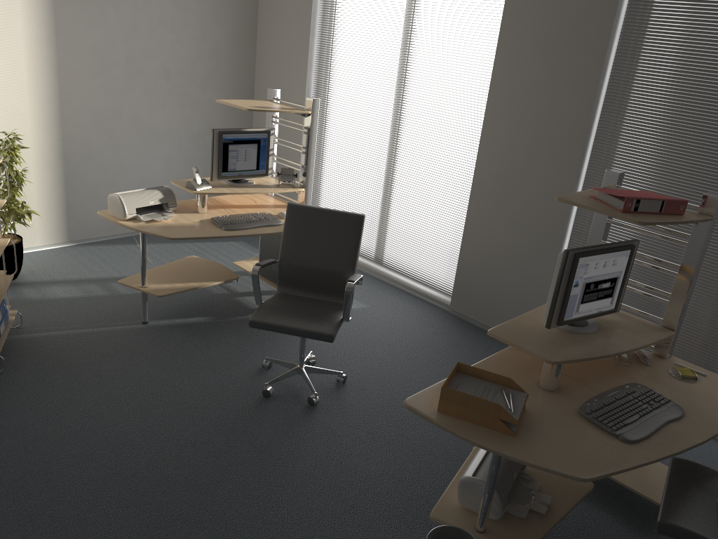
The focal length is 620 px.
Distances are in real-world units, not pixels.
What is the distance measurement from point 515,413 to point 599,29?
2678 millimetres

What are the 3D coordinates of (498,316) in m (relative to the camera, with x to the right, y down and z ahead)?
(1.08, 0.36, 4.79)

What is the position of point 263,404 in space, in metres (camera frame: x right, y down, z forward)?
(-0.55, 0.79, 3.62)

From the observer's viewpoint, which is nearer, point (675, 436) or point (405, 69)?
point (675, 436)

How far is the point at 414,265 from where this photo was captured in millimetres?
5388

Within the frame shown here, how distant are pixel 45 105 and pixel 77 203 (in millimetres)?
870

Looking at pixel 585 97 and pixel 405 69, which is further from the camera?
pixel 405 69

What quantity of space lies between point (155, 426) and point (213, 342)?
96cm

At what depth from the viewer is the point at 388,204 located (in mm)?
5476

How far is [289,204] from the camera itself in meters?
3.80

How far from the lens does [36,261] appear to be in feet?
16.9

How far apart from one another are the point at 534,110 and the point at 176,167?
11.4 feet

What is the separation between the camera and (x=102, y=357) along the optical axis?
12.8 feet

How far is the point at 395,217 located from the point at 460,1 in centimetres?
179

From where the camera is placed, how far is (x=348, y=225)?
12.3 feet

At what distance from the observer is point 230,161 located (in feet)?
14.9

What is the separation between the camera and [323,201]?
6087 mm

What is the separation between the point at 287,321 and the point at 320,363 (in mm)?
767

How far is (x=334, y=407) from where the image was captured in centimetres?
367

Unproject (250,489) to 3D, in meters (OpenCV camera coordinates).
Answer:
(-0.52, 1.05, 2.96)

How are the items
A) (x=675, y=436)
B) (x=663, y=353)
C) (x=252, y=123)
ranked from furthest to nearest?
1. (x=252, y=123)
2. (x=663, y=353)
3. (x=675, y=436)

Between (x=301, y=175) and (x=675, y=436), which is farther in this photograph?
(x=301, y=175)

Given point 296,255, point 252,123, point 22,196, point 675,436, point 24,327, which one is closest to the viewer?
point 675,436
